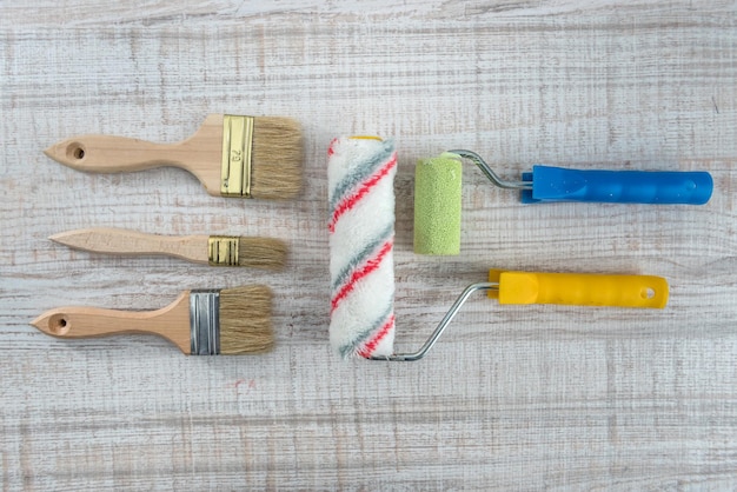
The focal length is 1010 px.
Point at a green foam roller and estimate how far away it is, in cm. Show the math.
Location: (438, 205)
Edges: (436, 254), (440, 154)
Size in the image = sqrt((440 - 436)**2 + (254 - 154)**2) = 100 px
True size ~ 8.3 cm
Depth = focal length * true size / size in the image = 1010 * 8.3 / 100 = 83.8 cm
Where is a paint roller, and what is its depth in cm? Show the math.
Location: (374, 259)
Edges: (330, 233), (664, 306)
Size in the image = sqrt((664 - 330)**2 + (306 - 233)**2) = 342 px
True size ~ 28.3 cm
Depth = focal length * true size / size in the image = 1010 * 28.3 / 342 = 83.6 cm
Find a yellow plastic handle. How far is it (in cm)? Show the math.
Location: (581, 290)
Edges: (491, 280), (665, 292)
Size in the image = sqrt((665 - 491)**2 + (292 - 280)**2) = 174 px
True size ~ 14.7 cm
Depth = focal length * true size / size in the image = 1010 * 14.7 / 174 = 85.3 cm
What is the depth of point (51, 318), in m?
0.86
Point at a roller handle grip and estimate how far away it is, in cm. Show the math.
Location: (619, 185)
Edges: (532, 185), (711, 187)
Size in the image = sqrt((711 - 532)**2 + (187 - 185)**2) = 179 px
True size ~ 15.0 cm
Depth = focal length * true size / size in the image = 1010 * 15.0 / 179 = 84.6 cm
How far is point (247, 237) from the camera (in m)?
0.88
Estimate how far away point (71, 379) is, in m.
0.88
